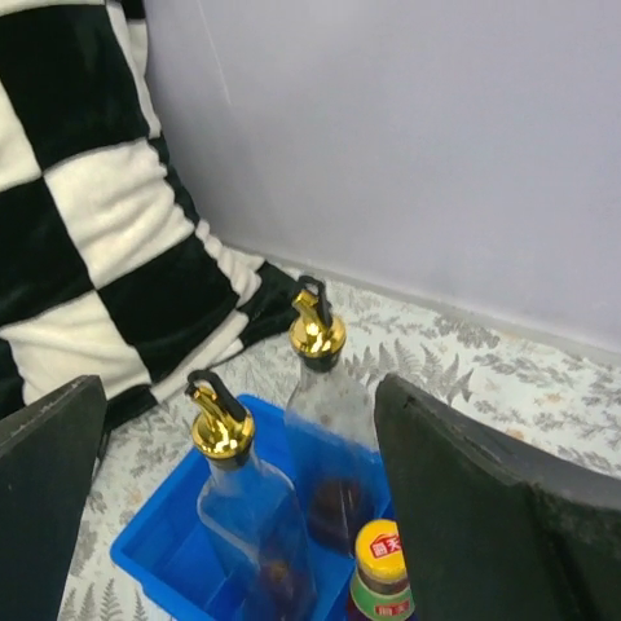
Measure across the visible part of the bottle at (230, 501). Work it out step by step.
Physical size ≈ 6.4 cm
Edges: (198, 514), (290, 480)
Apparent size = √((290 − 198)² + (514 − 480)²) = 98 px
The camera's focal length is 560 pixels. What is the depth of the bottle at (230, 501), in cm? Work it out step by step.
Distance from the camera = focal length × physical size ÷ apparent size = 560 × 6.4 ÷ 98 = 36.6 cm
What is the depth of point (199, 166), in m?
0.85
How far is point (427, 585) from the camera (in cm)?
10.9
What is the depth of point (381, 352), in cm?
68.4
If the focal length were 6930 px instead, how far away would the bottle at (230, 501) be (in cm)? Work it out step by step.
Distance from the camera = focal length × physical size ÷ apparent size = 6930 × 6.4 ÷ 98 = 452.6 cm
